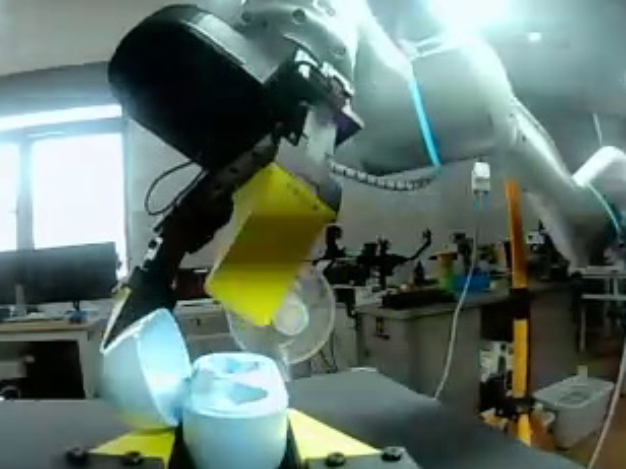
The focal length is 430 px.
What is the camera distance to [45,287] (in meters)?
2.06

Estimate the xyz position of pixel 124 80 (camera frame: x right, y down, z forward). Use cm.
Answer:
(-8.8, -7.6, 18.3)

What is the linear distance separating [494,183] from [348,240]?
1358mm

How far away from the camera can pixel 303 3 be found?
0.815 feet

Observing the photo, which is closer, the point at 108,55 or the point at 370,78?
the point at 370,78

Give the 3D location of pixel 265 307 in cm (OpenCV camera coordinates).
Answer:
(-1.3, 2.0, 11.5)

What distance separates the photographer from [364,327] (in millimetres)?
1885

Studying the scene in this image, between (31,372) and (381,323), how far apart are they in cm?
175.7

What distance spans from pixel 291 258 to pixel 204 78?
10.9 cm

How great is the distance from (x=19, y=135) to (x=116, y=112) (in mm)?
740

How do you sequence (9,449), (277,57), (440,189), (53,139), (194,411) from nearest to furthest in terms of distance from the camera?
(194,411), (277,57), (9,449), (53,139), (440,189)

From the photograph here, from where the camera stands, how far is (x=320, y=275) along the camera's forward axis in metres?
1.27

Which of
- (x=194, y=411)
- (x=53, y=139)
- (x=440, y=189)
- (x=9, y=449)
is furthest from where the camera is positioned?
(x=440, y=189)

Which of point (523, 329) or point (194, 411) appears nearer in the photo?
point (194, 411)

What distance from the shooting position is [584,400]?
1.43m

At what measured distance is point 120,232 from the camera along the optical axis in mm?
2563

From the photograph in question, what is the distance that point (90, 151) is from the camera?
8.390 ft

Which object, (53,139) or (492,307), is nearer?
(492,307)

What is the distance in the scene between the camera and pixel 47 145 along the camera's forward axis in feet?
8.10

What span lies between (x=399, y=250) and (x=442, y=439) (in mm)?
2629

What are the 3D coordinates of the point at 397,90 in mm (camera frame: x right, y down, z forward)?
(71, -115, 327)

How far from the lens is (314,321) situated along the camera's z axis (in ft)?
4.00

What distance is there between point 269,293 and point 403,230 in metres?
2.98
